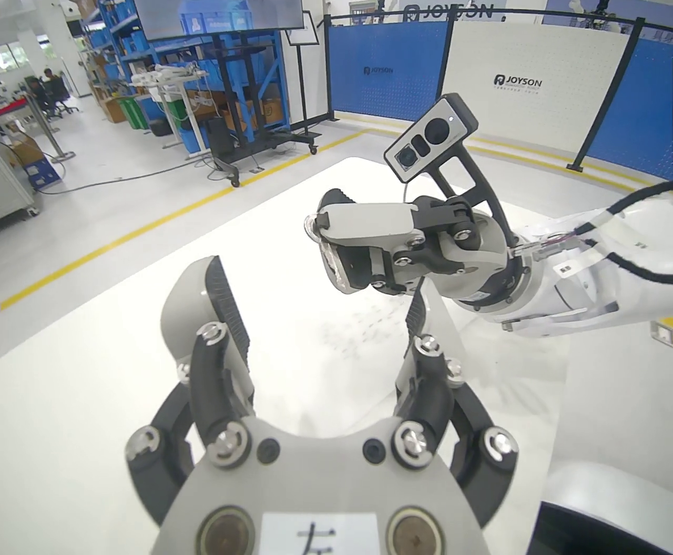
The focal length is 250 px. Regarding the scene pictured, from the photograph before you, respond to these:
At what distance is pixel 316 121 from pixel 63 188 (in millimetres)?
2948

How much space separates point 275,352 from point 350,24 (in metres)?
3.80

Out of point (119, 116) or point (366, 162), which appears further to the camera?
point (119, 116)

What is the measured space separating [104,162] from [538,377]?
4052mm

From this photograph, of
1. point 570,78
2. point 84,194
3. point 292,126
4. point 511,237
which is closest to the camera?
point 511,237

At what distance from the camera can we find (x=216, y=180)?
7.444 feet

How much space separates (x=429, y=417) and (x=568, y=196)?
269.9cm

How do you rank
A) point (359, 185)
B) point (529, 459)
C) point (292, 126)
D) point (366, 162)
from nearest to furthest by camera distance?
1. point (529, 459)
2. point (359, 185)
3. point (366, 162)
4. point (292, 126)

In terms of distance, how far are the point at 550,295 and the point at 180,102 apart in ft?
12.84

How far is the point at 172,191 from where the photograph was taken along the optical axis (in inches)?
85.35

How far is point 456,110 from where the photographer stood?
0.560 feet

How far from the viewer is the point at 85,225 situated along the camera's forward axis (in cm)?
184.3

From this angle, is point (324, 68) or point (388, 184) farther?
point (324, 68)

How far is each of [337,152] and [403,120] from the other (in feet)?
3.37

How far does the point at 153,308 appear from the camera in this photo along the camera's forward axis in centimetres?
36.5

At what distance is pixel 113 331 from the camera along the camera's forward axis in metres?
0.34

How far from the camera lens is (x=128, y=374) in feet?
0.97

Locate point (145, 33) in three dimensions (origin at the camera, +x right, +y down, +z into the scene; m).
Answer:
(-1.119, -1.509, 1.394)

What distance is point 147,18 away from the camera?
1.35 meters

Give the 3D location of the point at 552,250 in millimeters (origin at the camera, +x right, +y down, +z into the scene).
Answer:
(159, -19, 169)

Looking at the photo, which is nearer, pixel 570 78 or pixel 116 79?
pixel 570 78

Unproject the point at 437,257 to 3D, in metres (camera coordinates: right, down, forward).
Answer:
(0.061, -0.011, 0.138)

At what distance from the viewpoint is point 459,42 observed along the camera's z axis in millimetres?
2167
